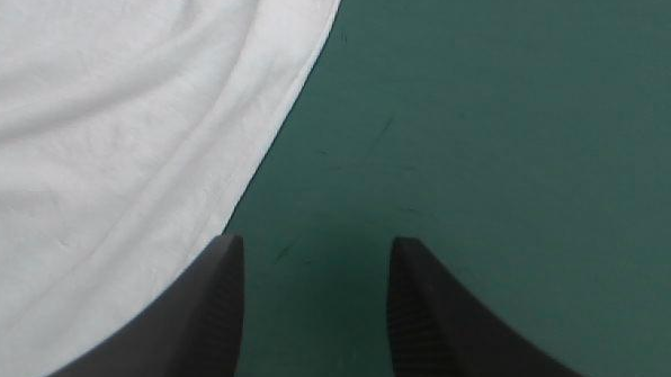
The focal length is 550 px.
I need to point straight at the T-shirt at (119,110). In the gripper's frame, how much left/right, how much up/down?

Left: 102 millimeters; down: 21 millimeters.

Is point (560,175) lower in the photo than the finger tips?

No.

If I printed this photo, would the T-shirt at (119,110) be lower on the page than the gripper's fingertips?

No.

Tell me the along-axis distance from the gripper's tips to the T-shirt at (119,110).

175 millimeters.

